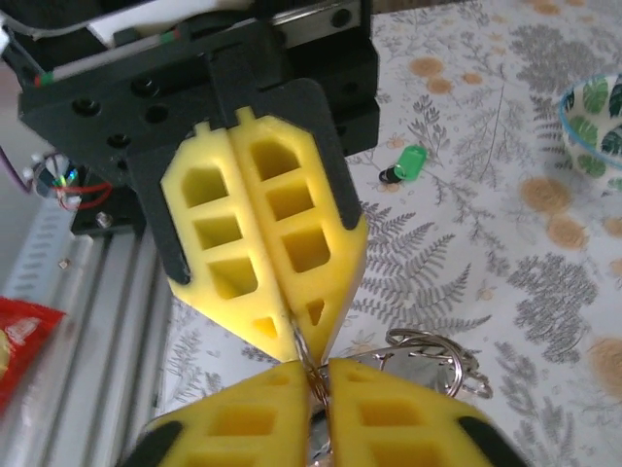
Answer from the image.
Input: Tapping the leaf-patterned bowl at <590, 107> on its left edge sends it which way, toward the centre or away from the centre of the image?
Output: Away from the centre
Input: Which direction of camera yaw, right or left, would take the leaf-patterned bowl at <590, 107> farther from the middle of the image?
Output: Left
